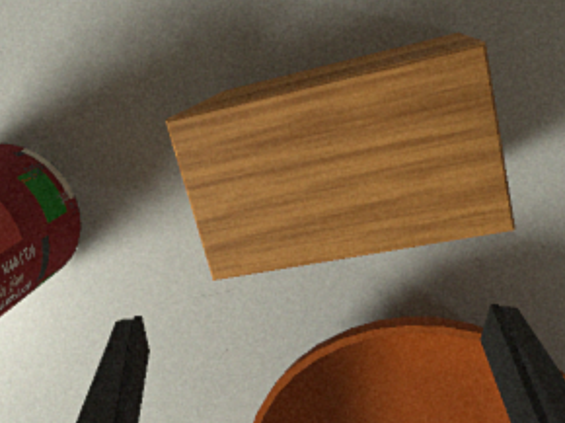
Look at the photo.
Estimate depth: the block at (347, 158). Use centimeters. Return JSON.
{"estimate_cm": 17.9}
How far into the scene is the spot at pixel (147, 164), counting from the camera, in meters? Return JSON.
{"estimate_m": 0.269}
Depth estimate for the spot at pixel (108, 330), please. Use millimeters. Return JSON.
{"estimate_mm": 299}
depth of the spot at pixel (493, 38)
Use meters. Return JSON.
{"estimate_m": 0.231}
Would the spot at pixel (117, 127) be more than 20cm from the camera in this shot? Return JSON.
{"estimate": true}
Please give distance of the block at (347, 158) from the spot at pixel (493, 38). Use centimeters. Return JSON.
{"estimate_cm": 9.3}
